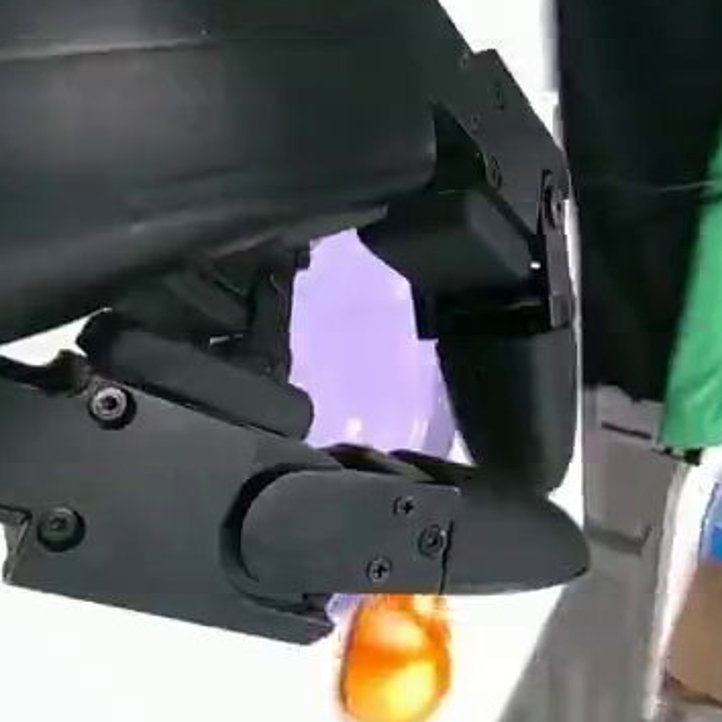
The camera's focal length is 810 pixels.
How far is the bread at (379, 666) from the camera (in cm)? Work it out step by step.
True span ≈ 7.0 cm
Endpoints: (339, 666), (453, 666)
Span in pixels = 453 - 339 = 114 px
Depth = focal length * true span / span in pixels = 810 * 7.0 / 114 = 49.7 cm
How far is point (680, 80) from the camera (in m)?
0.701
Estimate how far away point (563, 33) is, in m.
0.694
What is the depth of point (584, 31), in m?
0.686
